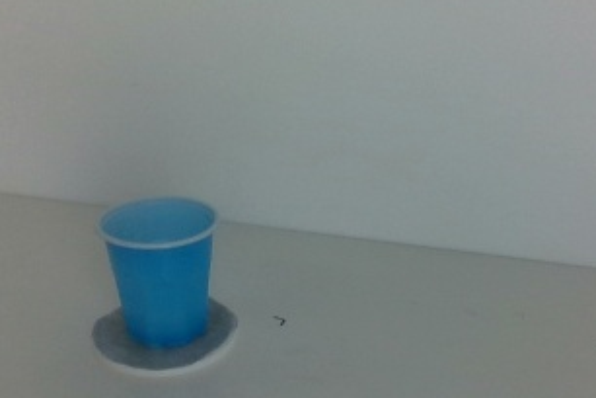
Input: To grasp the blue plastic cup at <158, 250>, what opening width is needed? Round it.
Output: 5 centimetres
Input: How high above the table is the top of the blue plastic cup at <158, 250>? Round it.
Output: 8 centimetres
